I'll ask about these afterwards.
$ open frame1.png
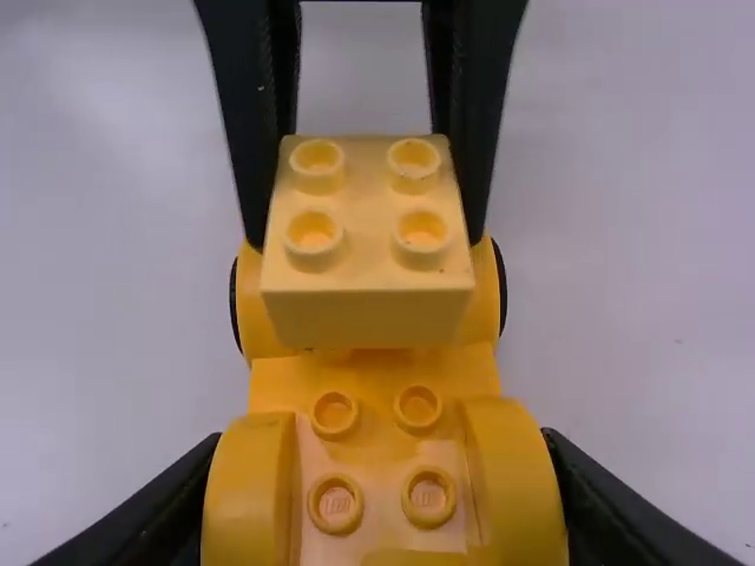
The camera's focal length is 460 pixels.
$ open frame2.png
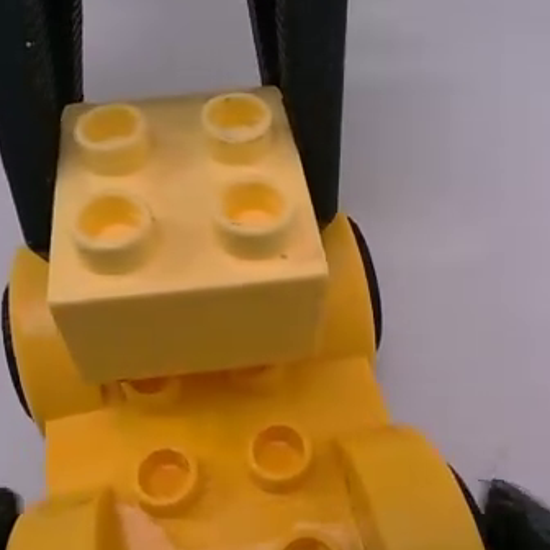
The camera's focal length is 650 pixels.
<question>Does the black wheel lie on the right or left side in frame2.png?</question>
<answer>right</answer>
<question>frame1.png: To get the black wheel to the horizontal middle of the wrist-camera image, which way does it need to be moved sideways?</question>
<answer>right</answer>
